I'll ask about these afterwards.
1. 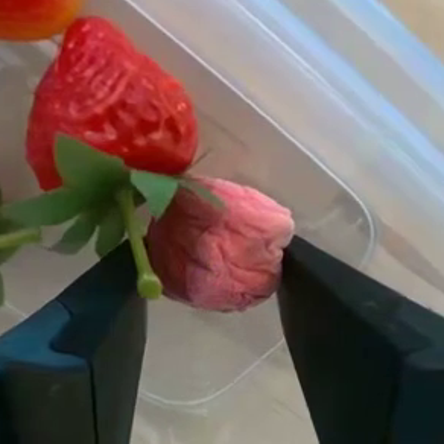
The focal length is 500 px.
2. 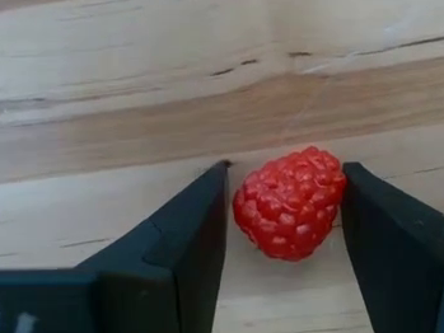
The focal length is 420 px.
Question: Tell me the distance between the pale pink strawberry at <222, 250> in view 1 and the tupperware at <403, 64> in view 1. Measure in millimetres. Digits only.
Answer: 56

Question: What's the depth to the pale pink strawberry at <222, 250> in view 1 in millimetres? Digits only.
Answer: 92

